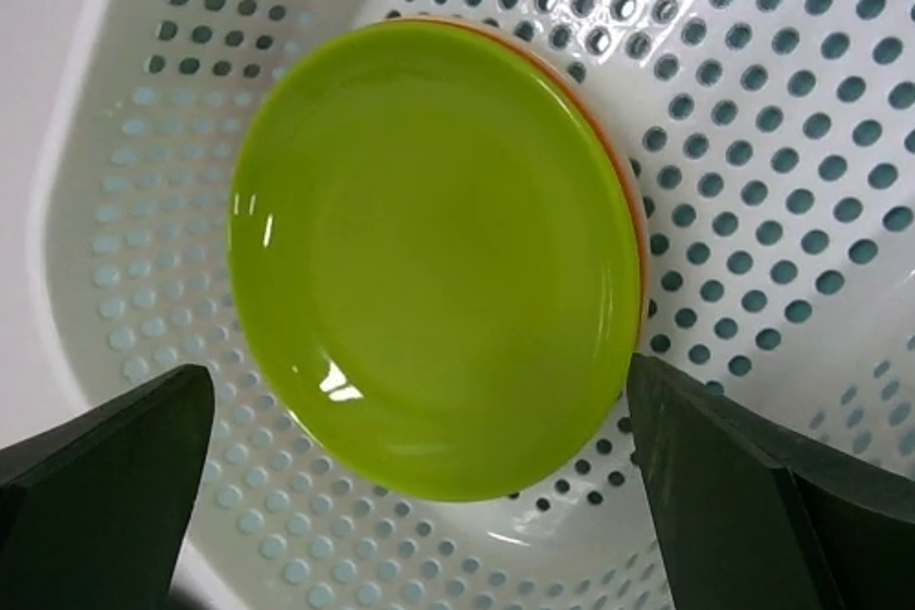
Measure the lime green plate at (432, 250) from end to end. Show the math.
Physical size: about 14.8 cm
Endpoints: (435, 21), (435, 500)
Size in pixels = 500 - 21 = 479 px
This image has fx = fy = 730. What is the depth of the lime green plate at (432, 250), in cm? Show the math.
Depth = focal length * physical size / size in pixels = 730 * 14.8 / 479 = 22.6 cm
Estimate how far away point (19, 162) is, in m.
0.374
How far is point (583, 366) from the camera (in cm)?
21.0
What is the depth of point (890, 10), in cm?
18.2
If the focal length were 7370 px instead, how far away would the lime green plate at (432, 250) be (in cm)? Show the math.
Depth = focal length * physical size / size in pixels = 7370 * 14.8 / 479 = 227.7 cm
